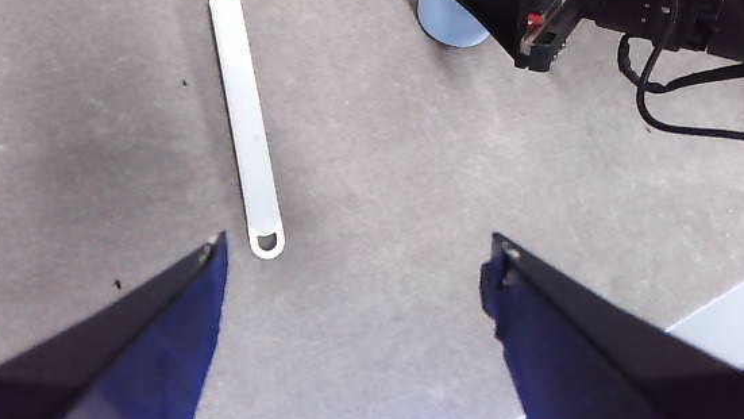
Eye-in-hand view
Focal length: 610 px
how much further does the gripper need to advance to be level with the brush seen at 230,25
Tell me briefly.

Close to 266 mm.

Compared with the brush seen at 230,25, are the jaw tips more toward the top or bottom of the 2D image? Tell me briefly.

The jaw tips are nearer the bottom of the 2D image than the brush seen at 230,25.

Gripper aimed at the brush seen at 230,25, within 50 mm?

No

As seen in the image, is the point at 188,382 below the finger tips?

Yes.

